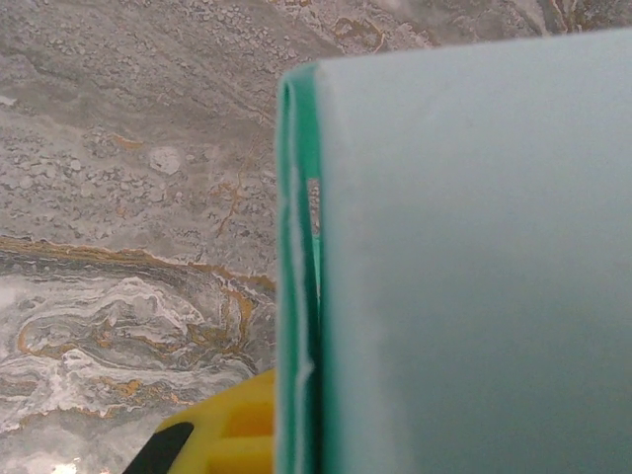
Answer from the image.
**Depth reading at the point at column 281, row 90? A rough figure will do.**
15 cm

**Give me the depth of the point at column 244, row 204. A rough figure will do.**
15 cm

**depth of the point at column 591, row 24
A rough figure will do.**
20 cm

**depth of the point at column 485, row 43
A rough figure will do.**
18 cm

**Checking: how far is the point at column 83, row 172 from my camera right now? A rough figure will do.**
13 cm

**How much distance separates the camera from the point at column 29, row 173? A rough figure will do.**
13 cm

